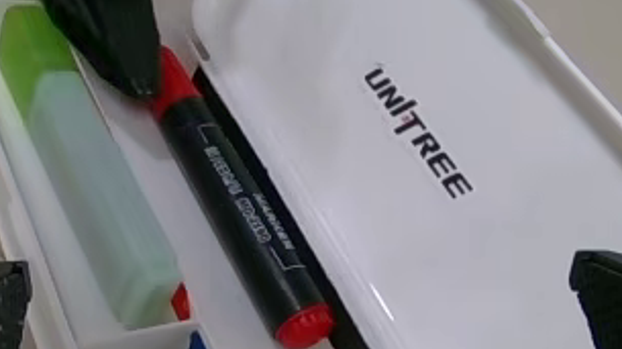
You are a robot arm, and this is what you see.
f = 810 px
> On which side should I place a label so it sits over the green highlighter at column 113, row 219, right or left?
left
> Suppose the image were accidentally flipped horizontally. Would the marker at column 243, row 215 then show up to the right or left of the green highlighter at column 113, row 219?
left
